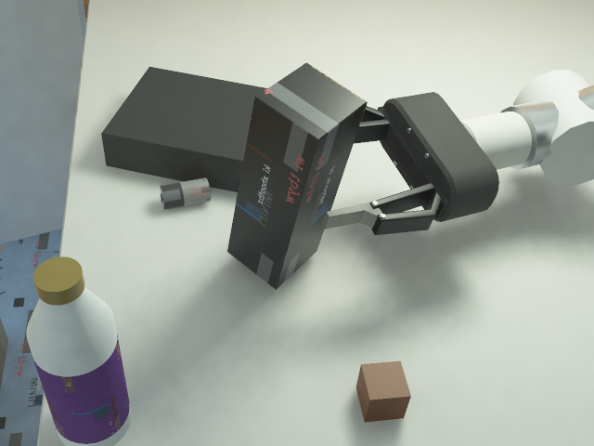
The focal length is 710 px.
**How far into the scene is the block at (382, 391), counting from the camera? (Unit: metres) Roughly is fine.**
about 0.57 metres

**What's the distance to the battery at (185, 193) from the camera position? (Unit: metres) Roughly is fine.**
about 0.74 metres

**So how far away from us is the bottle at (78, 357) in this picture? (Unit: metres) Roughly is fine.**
about 0.47 metres

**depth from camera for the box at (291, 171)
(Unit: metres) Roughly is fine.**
about 0.56 metres

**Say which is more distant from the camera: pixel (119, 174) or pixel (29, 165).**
pixel (29, 165)

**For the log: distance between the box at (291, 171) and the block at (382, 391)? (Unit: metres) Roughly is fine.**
about 0.19 metres

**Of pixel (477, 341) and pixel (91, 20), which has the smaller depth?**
pixel (477, 341)

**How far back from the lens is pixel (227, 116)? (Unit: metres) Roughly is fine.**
about 0.80 metres

